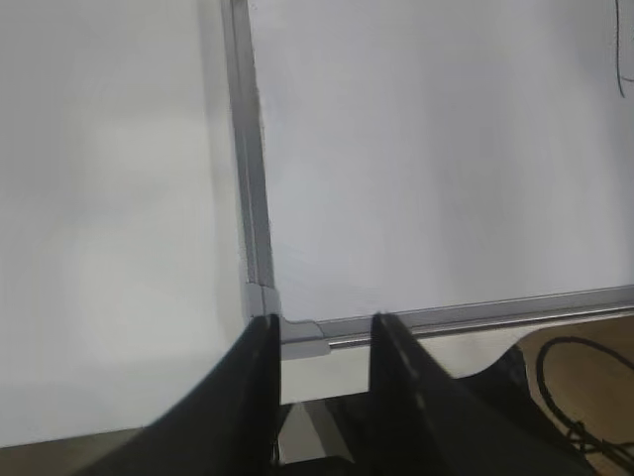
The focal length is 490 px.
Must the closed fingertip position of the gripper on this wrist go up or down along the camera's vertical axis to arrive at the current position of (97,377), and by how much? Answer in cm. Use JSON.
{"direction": "down", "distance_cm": 6.5}

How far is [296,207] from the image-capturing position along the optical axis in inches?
13.85

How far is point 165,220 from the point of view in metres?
0.337

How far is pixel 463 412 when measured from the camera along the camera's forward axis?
77 millimetres

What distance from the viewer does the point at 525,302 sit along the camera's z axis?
1.223 feet

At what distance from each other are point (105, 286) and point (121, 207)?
53 mm

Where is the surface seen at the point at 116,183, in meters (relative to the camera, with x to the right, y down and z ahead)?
(-0.137, -0.026, 0.335)

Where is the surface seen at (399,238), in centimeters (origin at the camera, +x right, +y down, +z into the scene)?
(6.2, 1.2, 36.2)

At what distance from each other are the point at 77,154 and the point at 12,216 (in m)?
0.057

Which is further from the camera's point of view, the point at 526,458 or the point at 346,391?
the point at 346,391

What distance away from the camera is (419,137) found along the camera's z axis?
0.375 meters

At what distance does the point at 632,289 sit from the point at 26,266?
0.445 metres

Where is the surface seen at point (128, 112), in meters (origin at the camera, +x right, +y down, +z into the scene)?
(-0.132, -0.076, 0.342)

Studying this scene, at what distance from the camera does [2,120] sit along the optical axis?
0.327 meters

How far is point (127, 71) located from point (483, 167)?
274 millimetres

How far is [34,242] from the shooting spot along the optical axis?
32.1 centimetres

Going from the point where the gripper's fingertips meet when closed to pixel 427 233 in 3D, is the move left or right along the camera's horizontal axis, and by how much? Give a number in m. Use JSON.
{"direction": "right", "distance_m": 0.080}

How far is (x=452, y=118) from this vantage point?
38.2cm

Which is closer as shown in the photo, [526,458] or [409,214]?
[526,458]

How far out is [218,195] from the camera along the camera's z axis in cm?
34.5

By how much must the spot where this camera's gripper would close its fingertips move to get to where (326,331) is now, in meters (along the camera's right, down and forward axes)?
(0.004, 0.042, 0.226)

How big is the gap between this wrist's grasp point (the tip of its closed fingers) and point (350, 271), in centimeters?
23.4

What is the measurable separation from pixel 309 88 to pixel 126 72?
5.13 inches

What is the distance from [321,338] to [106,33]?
0.264 metres

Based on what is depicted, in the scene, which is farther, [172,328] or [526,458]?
[172,328]
